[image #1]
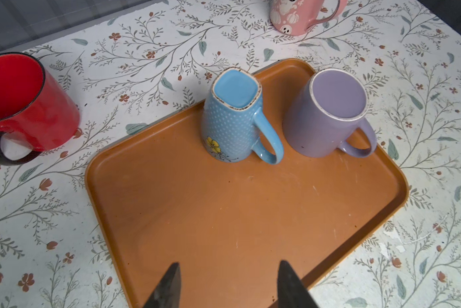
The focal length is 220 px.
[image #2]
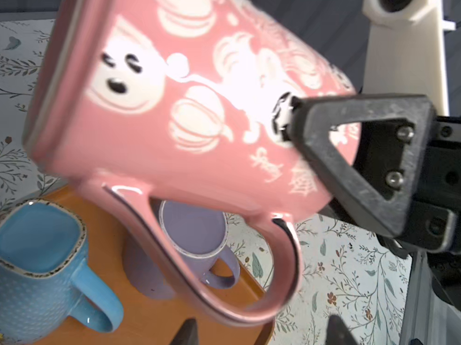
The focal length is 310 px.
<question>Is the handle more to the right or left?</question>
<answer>Left.</answer>
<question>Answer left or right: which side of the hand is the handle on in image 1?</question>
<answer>Right.</answer>
